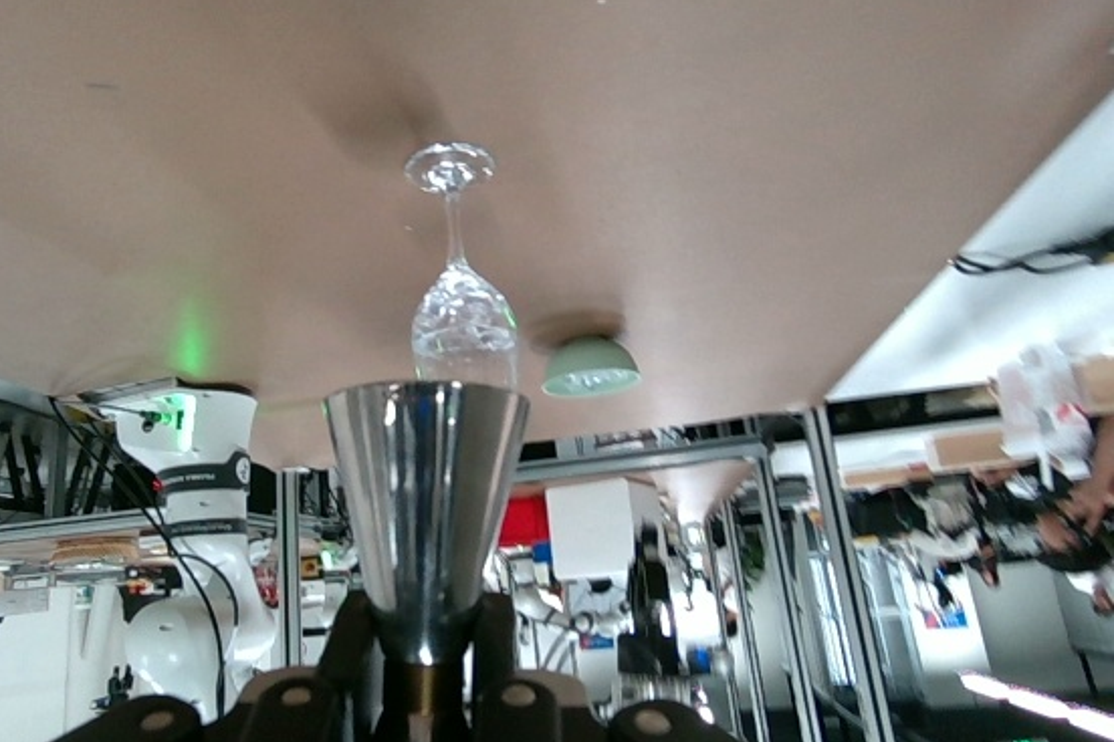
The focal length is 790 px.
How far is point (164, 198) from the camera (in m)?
0.613
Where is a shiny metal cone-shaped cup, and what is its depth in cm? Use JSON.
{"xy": [424, 452], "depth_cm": 13.8}
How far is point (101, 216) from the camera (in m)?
0.632
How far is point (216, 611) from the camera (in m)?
1.028
